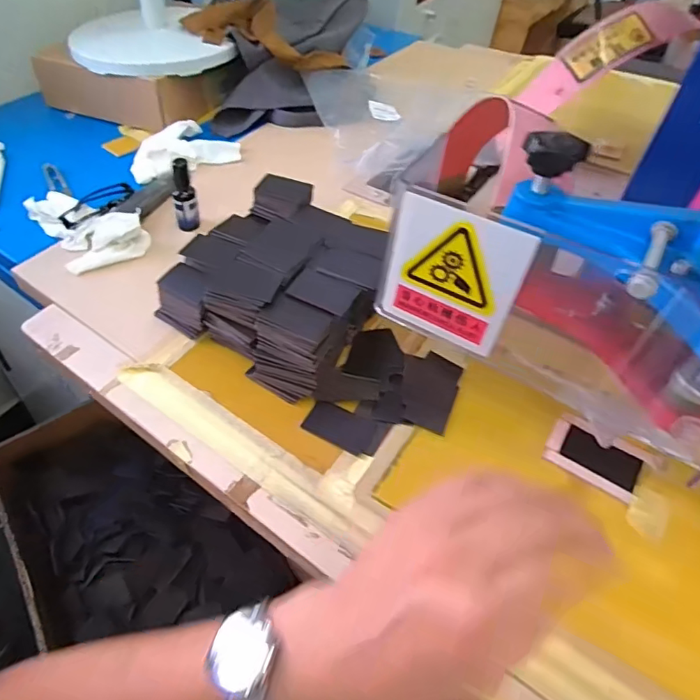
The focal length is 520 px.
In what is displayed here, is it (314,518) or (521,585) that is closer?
(521,585)

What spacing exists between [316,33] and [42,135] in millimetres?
497

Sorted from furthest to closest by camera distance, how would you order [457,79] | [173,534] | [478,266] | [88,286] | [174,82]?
[457,79], [174,82], [173,534], [88,286], [478,266]

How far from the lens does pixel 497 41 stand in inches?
73.08

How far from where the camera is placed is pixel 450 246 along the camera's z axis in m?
0.32

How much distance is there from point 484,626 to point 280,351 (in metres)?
0.25

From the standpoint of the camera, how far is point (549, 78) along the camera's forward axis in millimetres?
659

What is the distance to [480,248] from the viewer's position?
31.4cm

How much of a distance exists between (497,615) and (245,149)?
2.234 feet

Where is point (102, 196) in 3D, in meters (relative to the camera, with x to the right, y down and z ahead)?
(-0.310, -0.192, 0.602)

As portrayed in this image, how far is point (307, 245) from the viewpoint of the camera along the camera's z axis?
470 mm

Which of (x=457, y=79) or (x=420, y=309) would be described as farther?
(x=457, y=79)

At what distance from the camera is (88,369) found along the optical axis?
469mm

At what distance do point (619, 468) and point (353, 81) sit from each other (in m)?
0.71

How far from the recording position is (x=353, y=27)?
92.9cm

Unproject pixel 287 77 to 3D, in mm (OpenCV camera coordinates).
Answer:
(-105, -455, 828)

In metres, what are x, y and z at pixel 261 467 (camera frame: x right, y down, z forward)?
(-0.072, 0.092, 0.410)

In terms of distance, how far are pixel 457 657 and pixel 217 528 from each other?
45.2 cm

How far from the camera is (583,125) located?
83.2 cm

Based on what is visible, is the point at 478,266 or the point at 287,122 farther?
the point at 287,122

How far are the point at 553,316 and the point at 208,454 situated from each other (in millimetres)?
279

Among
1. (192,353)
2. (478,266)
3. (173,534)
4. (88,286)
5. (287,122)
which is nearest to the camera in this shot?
(478,266)

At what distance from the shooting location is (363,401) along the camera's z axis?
1.498ft
